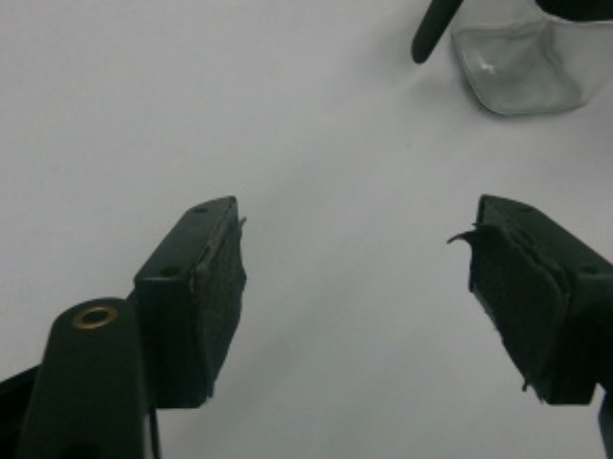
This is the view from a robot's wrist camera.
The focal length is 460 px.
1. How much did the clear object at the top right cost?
I can't tell its price from the photo.
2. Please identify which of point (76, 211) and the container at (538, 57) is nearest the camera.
point (76, 211)
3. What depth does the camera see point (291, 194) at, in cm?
around 21.7 cm
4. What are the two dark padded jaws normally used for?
Gripping and holding objects
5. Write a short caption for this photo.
An open robot gripper with dark, worn pads hangs over a plain pale surface.
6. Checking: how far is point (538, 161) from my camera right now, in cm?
around 23.5 cm
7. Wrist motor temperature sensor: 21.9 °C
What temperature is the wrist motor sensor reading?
The wrist motor sensor reads 21.9 °C.
